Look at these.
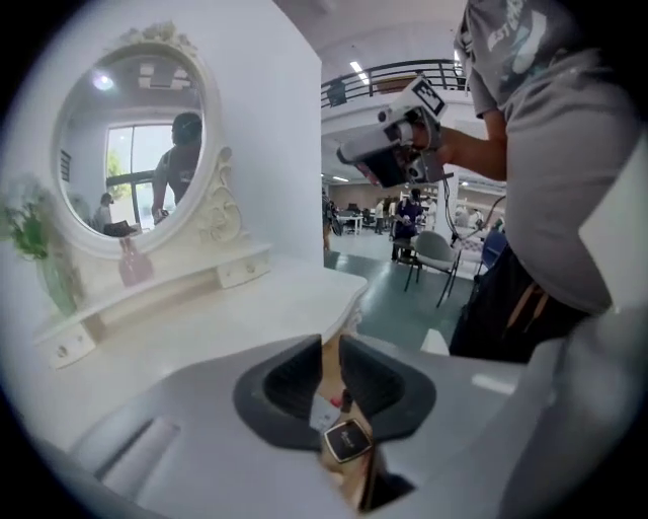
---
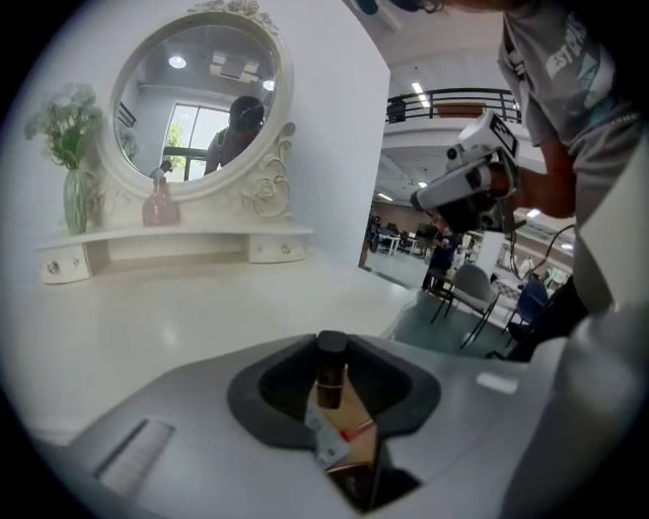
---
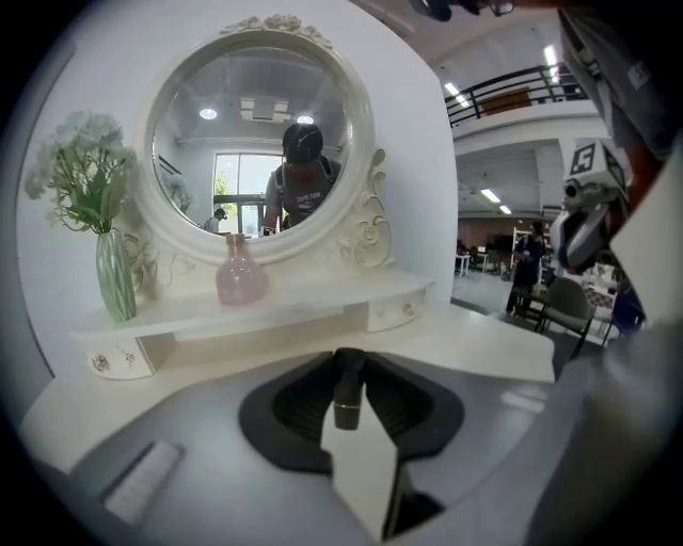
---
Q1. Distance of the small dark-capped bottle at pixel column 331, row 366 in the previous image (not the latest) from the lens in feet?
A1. 0.3 feet

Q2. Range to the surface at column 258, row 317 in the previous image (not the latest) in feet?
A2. 0.7 feet

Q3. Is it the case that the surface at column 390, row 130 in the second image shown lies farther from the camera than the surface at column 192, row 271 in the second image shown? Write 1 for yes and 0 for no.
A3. 1

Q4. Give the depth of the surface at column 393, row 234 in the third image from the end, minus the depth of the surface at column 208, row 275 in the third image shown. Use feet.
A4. 8.9 feet

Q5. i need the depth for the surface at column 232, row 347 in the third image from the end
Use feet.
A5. 0.7 feet

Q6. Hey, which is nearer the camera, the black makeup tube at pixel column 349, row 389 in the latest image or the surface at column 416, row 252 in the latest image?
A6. the black makeup tube at pixel column 349, row 389 in the latest image

